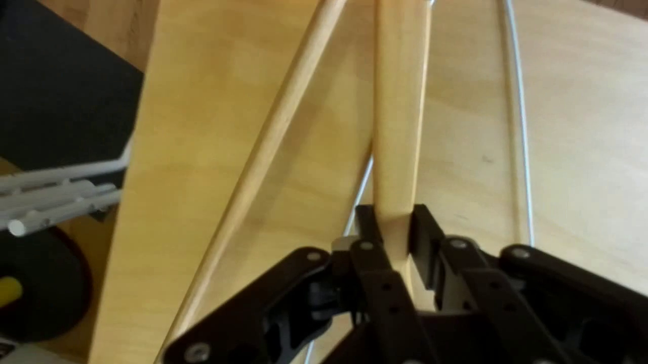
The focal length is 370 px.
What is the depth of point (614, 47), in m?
0.17
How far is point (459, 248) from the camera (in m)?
0.12
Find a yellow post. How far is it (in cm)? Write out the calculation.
Position in the image: (10, 284)
Opposite edges: (11, 277), (11, 302)
Apparent size = 302 − 277 = 25 px
Real size ≈ 6.3 cm
Distance = focal length × real size / apparent size = 370 × 6.3 / 25 = 93.2 cm
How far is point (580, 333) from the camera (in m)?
0.10
